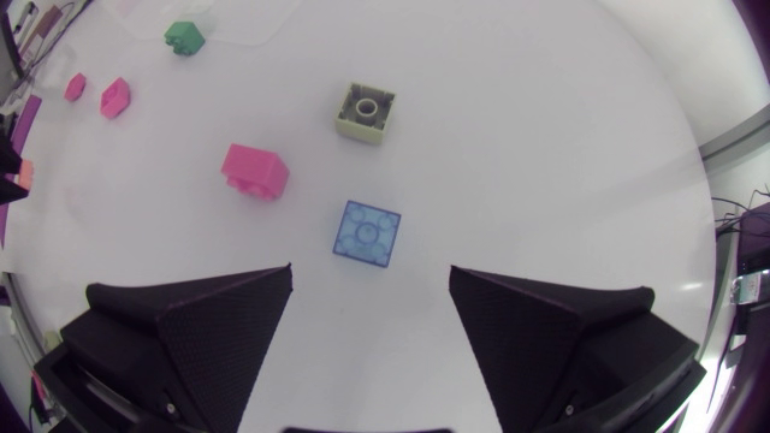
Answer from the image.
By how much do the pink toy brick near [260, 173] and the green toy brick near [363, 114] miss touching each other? 3.8 cm
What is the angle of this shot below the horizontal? 79°
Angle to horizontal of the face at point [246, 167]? 2°
